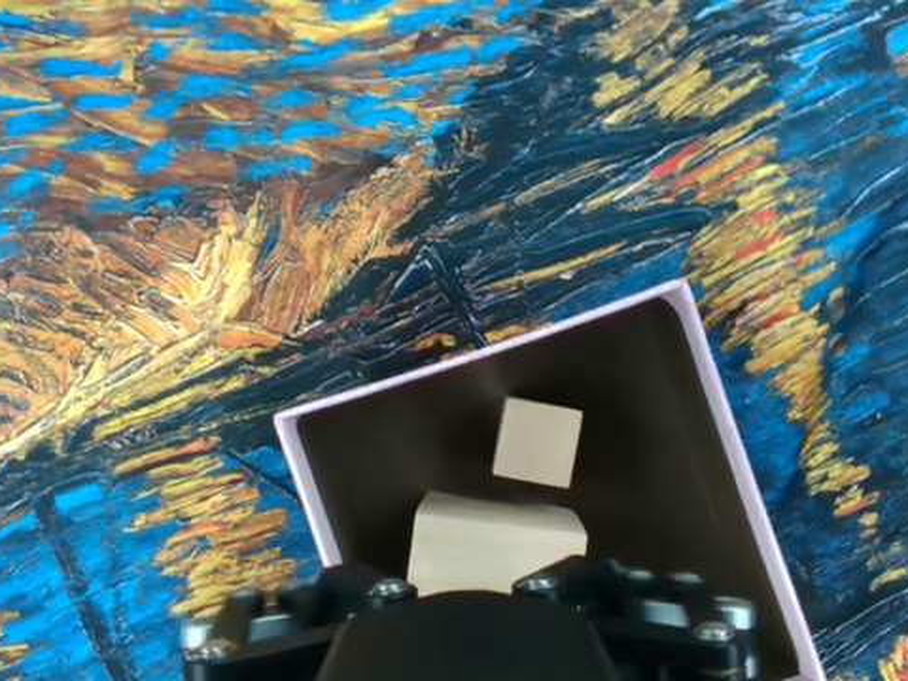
Determine whether the small cube at x=541, y=426 is narrower than 4.7cm.
Options: Yes | No
Yes
From where this photo was taken, how far away is the larger tan wooden block at x=487, y=541?
Options: 30.0cm | 60.9cm
30.0cm
